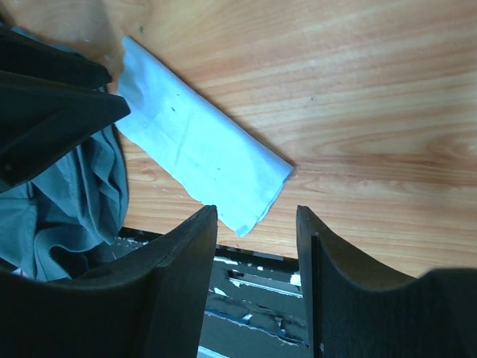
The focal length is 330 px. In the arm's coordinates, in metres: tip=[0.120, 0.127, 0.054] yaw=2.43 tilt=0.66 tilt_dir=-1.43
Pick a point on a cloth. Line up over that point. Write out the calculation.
Cloth: at (230, 171)
Where the gripper would land: (300, 175)
Gap right in the image ~ -0.048 m
Gap up in the image ~ -0.008 m
Image right, in the arm's axes = (cos(yaw), sin(yaw)) = (cos(2.43), sin(2.43)) = (-0.757, 0.653)
Image up, in the arm's axes = (-sin(yaw), cos(yaw)) = (-0.653, -0.757)
Move = gap right * image right + gap up * image up = -0.048 * (-0.757, 0.653) + (-0.008) * (-0.653, -0.757) = (0.042, -0.025) m
Goal = tip + move = (0.120, 0.127) + (0.042, -0.025) = (0.162, 0.102) m
Length of the move = sqrt(0.042**2 + (-0.025)**2) = 0.049 m
Already lined up (within 0.02 m)? 0.049 >= 0.02, so no
